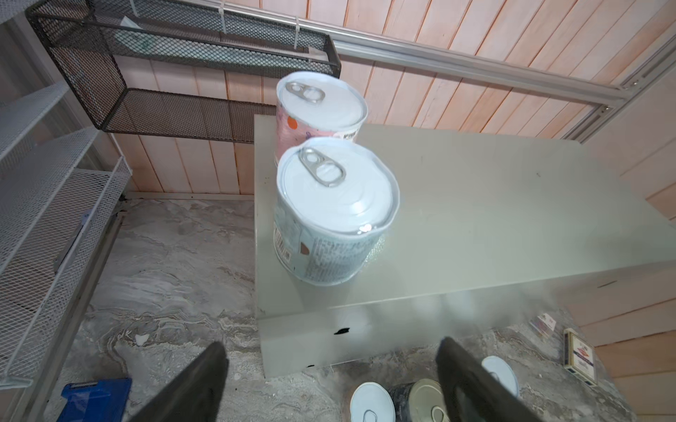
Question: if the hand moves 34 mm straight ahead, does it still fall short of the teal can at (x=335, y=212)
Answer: Yep

